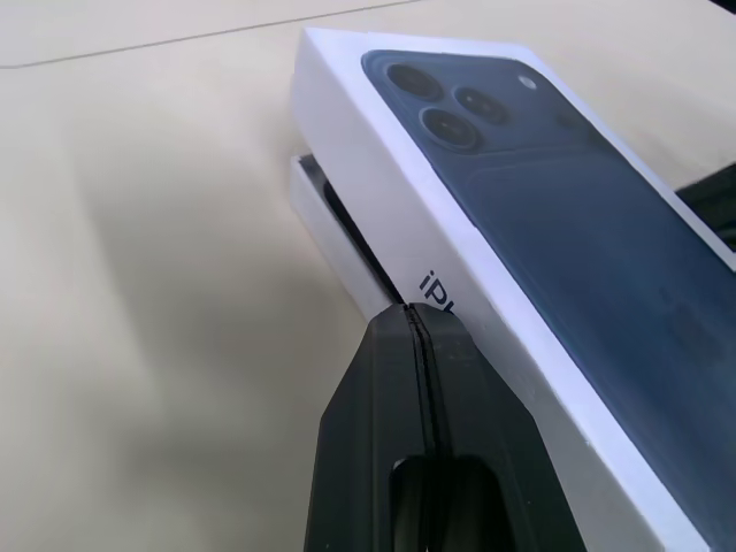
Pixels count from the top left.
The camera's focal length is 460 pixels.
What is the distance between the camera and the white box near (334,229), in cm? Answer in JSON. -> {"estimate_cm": 14.7}
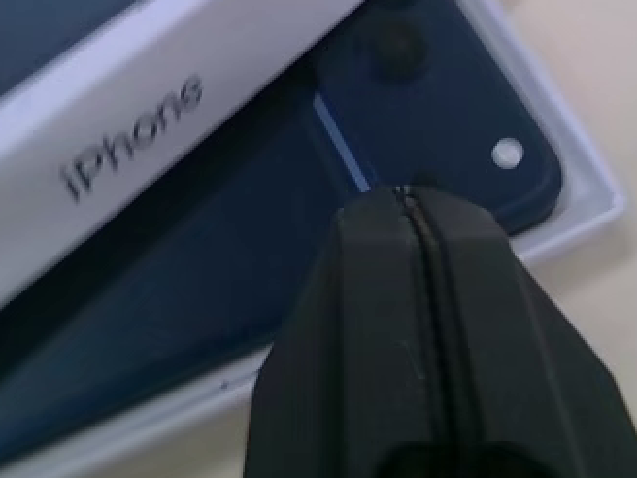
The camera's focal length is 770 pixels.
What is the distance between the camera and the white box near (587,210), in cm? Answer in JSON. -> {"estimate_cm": 15.4}
